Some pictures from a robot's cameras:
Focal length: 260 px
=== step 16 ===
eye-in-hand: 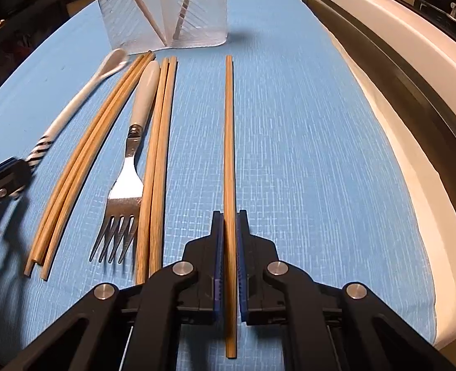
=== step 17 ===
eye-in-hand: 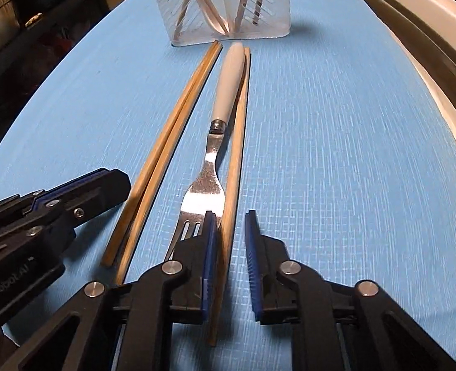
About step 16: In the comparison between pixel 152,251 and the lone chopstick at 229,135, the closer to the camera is pixel 152,251.
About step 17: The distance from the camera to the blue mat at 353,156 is 0.145 metres.
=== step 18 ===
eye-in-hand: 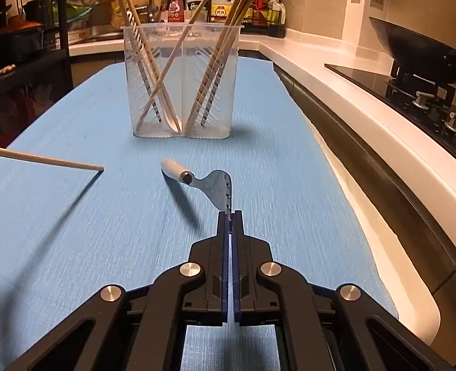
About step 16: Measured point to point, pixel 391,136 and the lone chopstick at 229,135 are 0.127 metres apart.
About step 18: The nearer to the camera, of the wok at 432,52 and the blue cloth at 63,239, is the blue cloth.
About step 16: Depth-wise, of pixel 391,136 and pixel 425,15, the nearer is pixel 391,136.
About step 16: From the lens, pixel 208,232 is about 0.131 metres away.
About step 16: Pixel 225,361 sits 0.094 metres from the camera.
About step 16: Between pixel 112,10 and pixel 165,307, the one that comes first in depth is pixel 165,307.
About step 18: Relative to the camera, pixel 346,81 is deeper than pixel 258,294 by 0.407 metres.
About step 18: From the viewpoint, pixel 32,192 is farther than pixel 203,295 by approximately 0.153 metres.
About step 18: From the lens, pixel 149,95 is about 0.310 metres away.
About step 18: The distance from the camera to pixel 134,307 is 0.072 metres.
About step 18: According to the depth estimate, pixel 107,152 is 0.303 metres from the camera.
